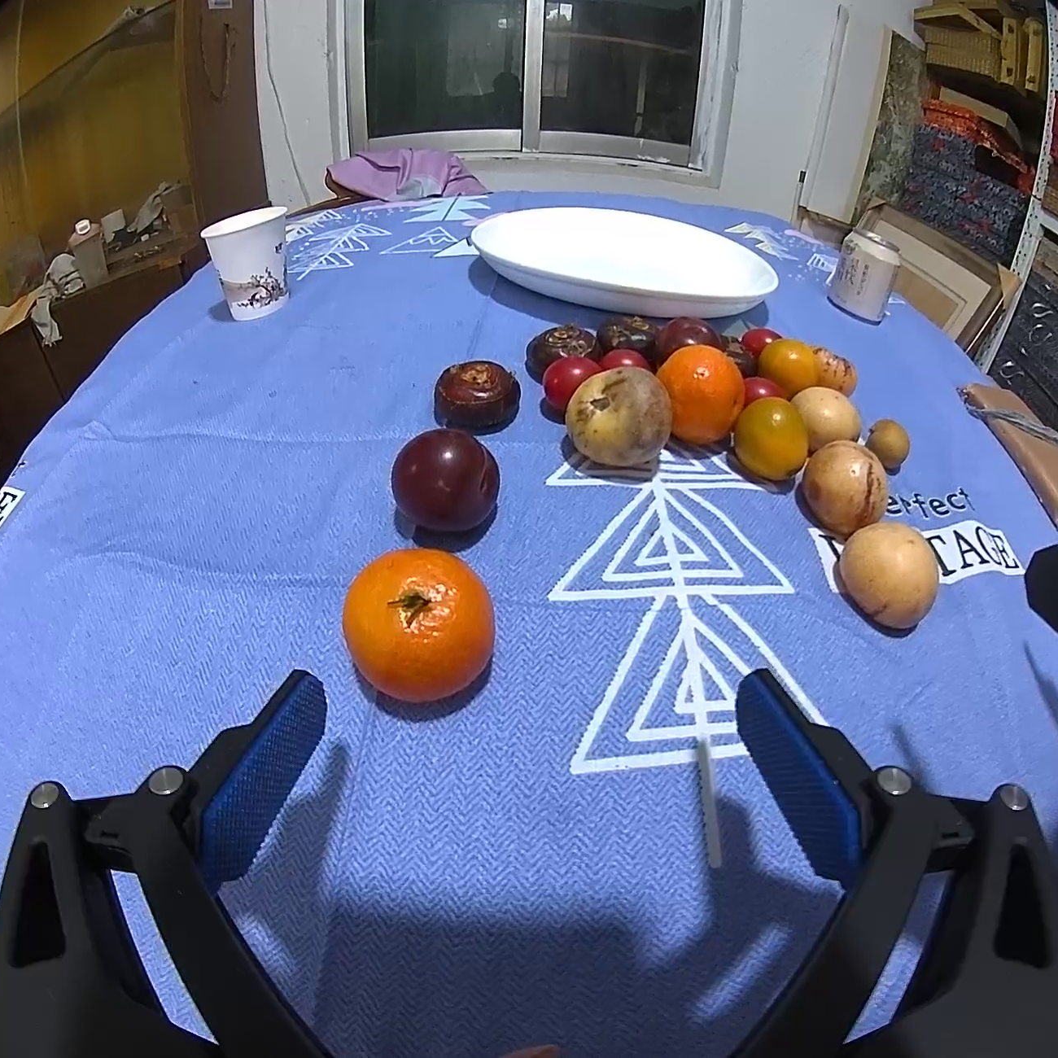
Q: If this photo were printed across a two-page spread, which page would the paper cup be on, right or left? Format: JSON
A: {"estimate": "left"}
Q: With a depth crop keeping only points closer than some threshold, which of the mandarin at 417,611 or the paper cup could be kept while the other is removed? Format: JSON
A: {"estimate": "the mandarin"}
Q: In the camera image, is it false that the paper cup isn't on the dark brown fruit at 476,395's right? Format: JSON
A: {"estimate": "no"}
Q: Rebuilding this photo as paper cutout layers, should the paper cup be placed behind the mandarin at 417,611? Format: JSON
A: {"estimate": "yes"}
